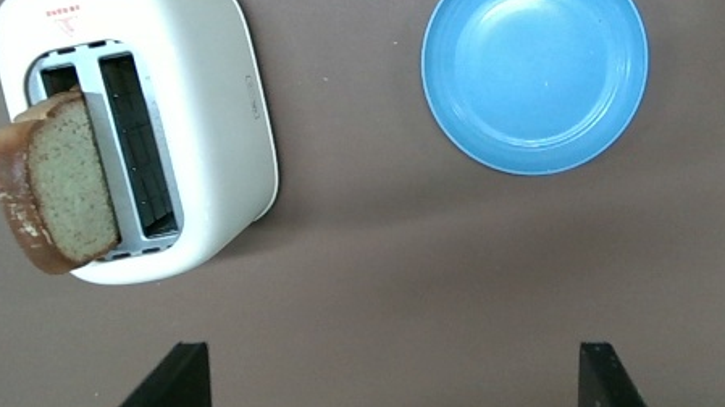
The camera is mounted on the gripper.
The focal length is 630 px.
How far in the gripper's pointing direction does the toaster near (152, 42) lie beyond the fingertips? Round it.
approximately 0.26m
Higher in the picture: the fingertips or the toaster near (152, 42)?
the toaster near (152, 42)
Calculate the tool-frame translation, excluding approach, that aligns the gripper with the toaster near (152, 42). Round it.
left by 0.18m / up by 0.09m
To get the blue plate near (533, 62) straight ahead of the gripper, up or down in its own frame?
up
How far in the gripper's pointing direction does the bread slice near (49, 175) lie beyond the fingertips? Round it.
approximately 0.22m
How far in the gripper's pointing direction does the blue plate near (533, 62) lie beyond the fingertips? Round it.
approximately 0.41m
